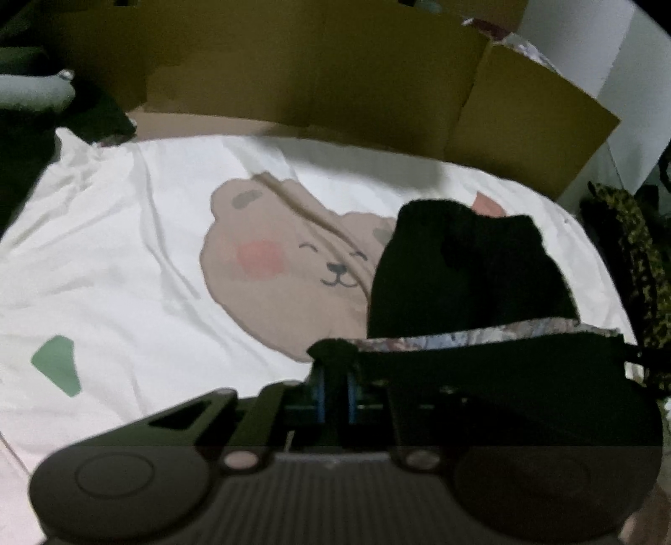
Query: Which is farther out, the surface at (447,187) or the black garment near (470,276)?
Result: The surface at (447,187)
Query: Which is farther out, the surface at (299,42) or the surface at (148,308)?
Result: The surface at (299,42)
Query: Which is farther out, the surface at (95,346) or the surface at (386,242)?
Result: The surface at (386,242)
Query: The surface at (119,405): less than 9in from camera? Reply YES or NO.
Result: YES
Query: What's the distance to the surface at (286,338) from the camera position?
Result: Approx. 8.1in
